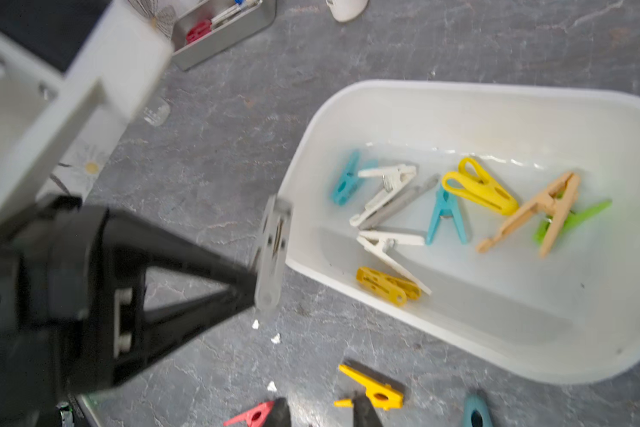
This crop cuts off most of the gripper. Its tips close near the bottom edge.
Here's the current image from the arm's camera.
[request] What left/right and up/down correction puts the peach clothespin at (554, 207) dead ahead of the jaws in centimetres? Roughly is fine.
[reply] You'd go 16 centimeters right and 2 centimeters up.
[request] Operator check: the yellow pin at (385, 397) left or right of TCP?
[reply] That's right.
[request] Project the fingertip-to-peach clothespin at (554, 207) vector onto the approach axis: how long is it in centimetres? Roughly is fine.
[reply] Still 13 centimeters.
[request] Along the approach axis only, how far from the fingertips to the yellow pin at (385, 397) in centimetres? Roughly is fine.
[reply] Around 9 centimeters to go.
